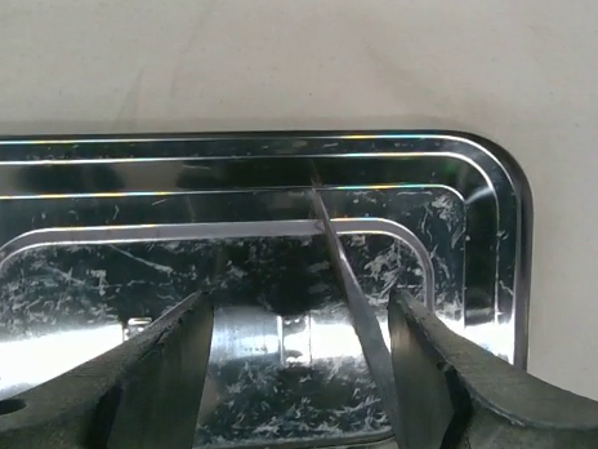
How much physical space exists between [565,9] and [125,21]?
168 mm

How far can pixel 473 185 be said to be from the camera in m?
0.195

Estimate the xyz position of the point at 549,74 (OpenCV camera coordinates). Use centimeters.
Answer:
(10.0, -6.0, 19.3)

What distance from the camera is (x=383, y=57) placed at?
0.618 ft

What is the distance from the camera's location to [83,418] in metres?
0.069

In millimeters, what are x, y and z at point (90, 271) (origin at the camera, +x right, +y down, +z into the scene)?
(-78, 17, 192)

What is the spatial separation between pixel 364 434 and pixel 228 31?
16.8cm

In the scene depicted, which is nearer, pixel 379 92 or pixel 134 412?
pixel 134 412

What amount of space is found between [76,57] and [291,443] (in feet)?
0.555

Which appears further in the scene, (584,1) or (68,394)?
(584,1)

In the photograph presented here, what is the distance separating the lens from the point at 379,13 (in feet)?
0.611

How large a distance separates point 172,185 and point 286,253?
50mm

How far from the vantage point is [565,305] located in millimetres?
208

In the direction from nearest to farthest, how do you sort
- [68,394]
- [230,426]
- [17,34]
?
1. [68,394]
2. [17,34]
3. [230,426]

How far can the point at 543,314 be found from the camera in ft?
0.682

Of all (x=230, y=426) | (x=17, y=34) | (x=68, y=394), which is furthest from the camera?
(x=230, y=426)

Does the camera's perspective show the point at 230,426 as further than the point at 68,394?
Yes

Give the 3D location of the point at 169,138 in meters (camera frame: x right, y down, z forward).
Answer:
(-0.046, -0.031, 0.183)

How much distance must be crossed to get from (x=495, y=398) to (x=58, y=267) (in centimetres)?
16.8

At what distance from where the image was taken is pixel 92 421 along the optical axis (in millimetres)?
72

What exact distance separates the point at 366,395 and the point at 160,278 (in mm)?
95

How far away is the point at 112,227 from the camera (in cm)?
19.0

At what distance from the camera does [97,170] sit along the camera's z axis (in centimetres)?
18.6
